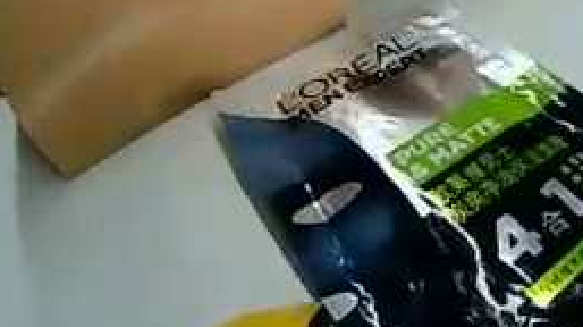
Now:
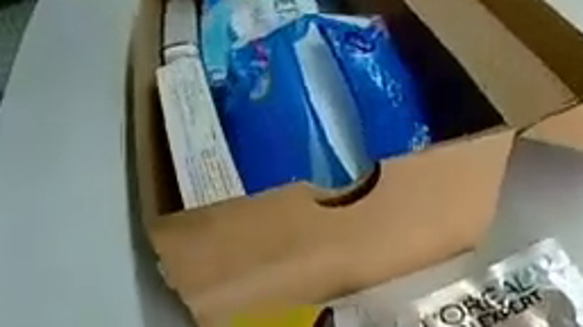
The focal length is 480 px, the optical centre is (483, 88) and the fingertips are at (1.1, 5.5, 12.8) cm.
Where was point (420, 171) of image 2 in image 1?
out of view
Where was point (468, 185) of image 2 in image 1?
out of view
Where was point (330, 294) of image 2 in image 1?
[181, 96]
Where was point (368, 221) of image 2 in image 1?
out of view
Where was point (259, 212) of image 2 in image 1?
out of view
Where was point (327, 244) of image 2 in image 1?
[147, 8]
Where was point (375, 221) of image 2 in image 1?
out of view
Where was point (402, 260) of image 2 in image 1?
[248, 34]
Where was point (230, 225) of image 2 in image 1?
out of view
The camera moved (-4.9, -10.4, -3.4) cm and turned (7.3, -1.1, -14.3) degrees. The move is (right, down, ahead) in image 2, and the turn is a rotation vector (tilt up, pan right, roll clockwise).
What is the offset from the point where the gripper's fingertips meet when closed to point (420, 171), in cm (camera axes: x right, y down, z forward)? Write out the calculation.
In image 1: out of view, so can't triangulate
Depth ~ 18.3 cm
Right of the camera = (x - centre x) * depth / focal length = (420 - 483) * 18.3 / 480 = -2.4 cm
Down from the camera = (y - centre y) * depth / focal length = (171 - 88) * 18.3 / 480 = 3.2 cm
Offset = (right, down, depth) - fingertips = (-2.4, 3.2, 18.3) - (1.1, 5.5, 12.8) = (-3.5, -2.3, 5.5) cm
Between the fingers? no
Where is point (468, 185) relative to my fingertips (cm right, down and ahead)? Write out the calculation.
In image 1: out of view, so can't triangulate
Depth ~ 20.6 cm
Right of the camera = (x - centre x) * depth / focal length = (468 - 483) * 20.6 / 480 = -0.6 cm
Down from the camera = (y - centre y) * depth / focal length = (185 - 88) * 20.6 / 480 = 4.2 cm
Offset = (right, down, depth) - fingertips = (-0.6, 4.2, 20.6) - (1.1, 5.5, 12.8) = (-1.7, -1.3, 7.8) cm
Between the fingers? no
